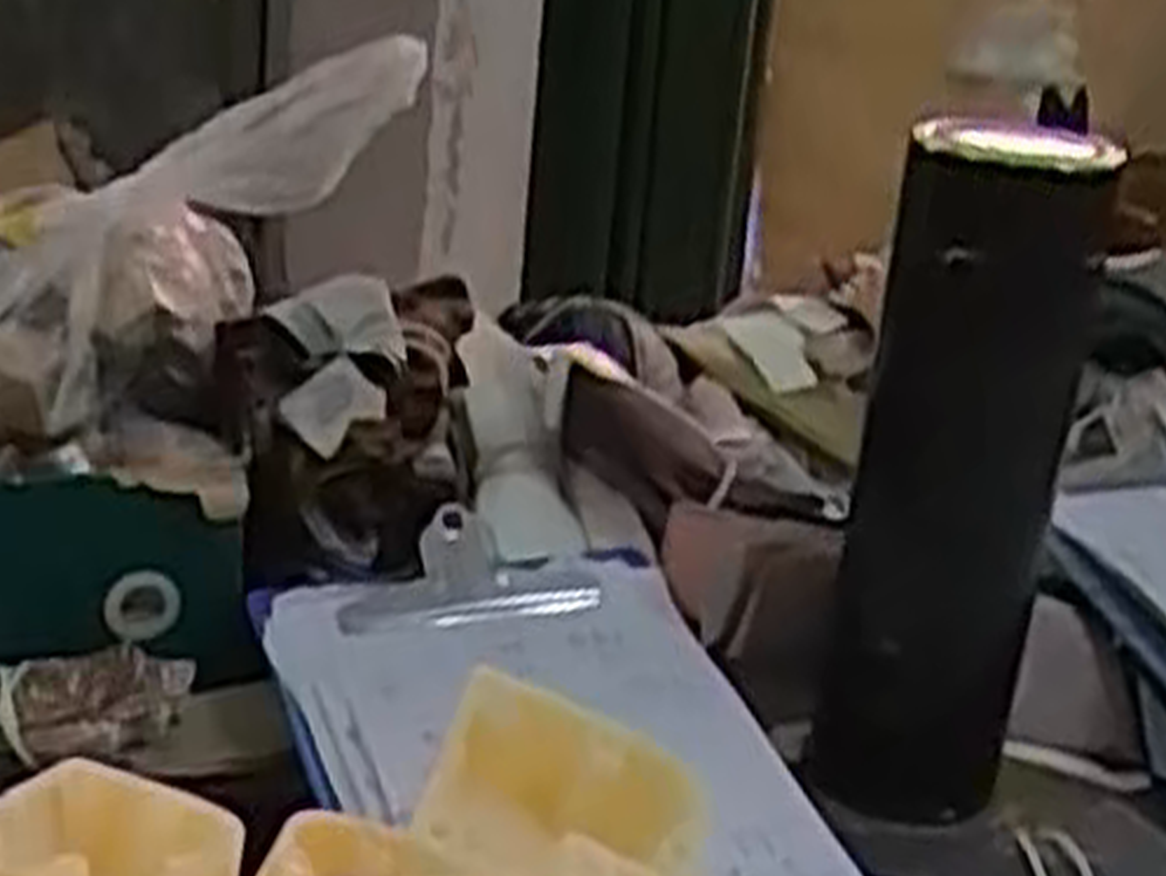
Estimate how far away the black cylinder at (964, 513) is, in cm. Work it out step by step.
Edge pixels: (1023, 121), (883, 819)
Physical size ~ 23.5 cm
Apparent size = sqrt((1023 - 883)**2 + (819 - 121)**2) = 712 px
Focal length ~ 1830 px
Depth = focal length * physical size / apparent size = 1830 * 23.5 / 712 = 60.4 cm
